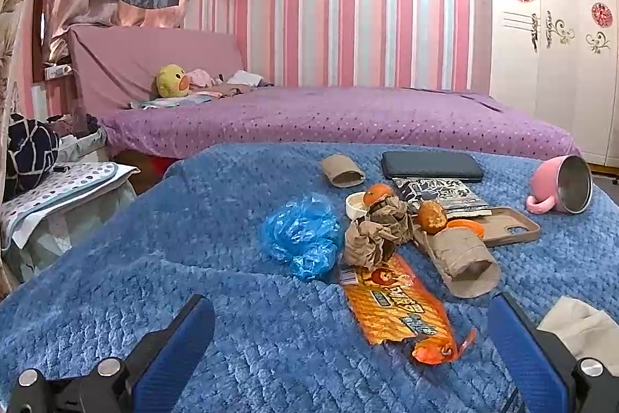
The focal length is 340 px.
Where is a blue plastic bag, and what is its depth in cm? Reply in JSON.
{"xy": [302, 234], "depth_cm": 26.0}
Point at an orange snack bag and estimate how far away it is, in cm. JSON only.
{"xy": [389, 300], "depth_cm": 23.0}
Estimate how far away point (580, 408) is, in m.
0.049
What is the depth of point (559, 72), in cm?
209.6
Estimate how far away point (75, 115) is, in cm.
113.0
